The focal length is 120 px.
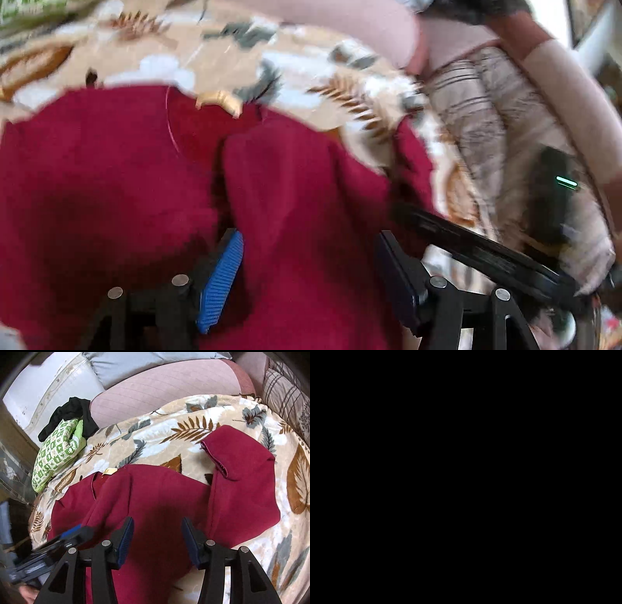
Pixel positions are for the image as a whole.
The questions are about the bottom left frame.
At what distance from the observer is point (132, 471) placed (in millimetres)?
251

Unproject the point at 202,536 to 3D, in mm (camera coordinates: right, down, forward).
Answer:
(38, 37, 85)

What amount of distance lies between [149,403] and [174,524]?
1.323ft

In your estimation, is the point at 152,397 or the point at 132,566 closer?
the point at 132,566

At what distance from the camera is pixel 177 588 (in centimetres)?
11.5

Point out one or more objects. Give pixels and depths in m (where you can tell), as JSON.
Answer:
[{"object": "green-and-white patterned pillow", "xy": [56, 454], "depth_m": 0.381}, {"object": "dark red garment", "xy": [160, 492], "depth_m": 0.198}, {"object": "black cloth", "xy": [77, 412], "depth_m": 0.409}, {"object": "pink cushion", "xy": [164, 387], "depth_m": 0.299}, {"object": "plaid pillow", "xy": [286, 394]}, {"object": "leaf-patterned blanket", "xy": [174, 429], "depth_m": 0.280}]

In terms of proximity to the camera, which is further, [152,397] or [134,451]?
[152,397]

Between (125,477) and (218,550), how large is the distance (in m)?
0.20

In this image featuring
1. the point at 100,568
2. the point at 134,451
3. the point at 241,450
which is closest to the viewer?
the point at 100,568

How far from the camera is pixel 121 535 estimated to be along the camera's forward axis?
0.289ft

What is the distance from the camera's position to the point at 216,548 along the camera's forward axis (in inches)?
2.69

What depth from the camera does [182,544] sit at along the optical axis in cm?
14.4

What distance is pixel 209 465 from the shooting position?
19.6cm

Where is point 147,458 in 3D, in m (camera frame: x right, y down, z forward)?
(-0.018, -0.071, 0.269)

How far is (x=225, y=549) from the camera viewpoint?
7.1cm

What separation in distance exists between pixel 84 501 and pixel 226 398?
538 mm

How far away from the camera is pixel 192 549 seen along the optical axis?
7.9 centimetres

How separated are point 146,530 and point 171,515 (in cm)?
4.5
